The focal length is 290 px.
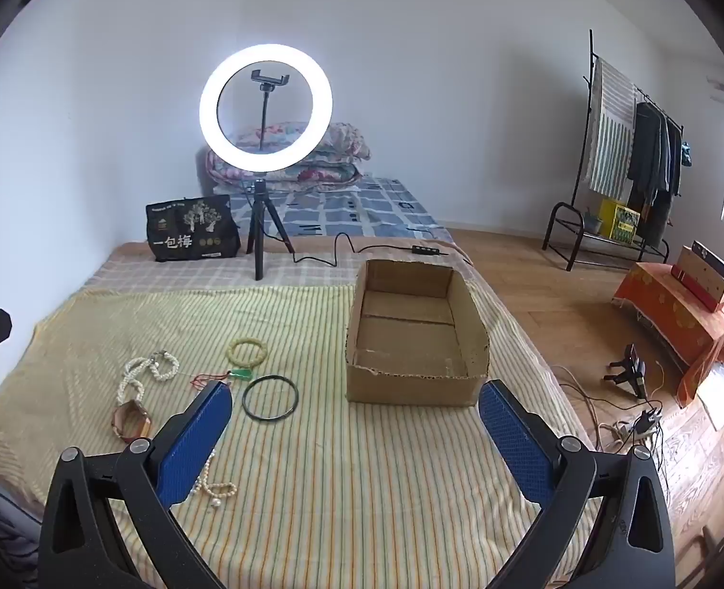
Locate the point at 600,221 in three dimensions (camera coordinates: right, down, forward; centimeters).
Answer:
(163.6, -50.1, 147.8)

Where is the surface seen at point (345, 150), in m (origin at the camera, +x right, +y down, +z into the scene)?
(-0.068, -0.613, 1.148)

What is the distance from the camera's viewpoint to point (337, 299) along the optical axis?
0.52 metres

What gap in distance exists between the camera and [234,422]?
29.1 centimetres

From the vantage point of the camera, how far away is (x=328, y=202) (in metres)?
1.12

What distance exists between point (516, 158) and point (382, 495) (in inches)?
81.93

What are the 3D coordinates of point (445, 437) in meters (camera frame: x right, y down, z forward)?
(0.094, 0.160, 0.294)

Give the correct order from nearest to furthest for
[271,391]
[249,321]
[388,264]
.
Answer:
[271,391] → [249,321] → [388,264]

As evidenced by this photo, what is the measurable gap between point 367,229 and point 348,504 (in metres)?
0.76

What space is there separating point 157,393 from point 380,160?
170.3cm

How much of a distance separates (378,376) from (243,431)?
0.16 metres

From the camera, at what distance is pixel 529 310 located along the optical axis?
3.718 feet

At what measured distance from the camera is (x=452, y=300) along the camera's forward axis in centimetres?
49.7

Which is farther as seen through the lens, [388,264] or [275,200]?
[275,200]

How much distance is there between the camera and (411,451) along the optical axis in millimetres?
279

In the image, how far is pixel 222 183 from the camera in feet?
3.84

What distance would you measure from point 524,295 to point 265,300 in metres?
1.19

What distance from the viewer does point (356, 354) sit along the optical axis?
1.294 feet

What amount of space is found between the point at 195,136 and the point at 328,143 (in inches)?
24.29

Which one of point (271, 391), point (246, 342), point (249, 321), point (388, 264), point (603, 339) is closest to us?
point (271, 391)

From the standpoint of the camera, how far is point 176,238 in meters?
0.59

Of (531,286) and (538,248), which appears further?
(538,248)
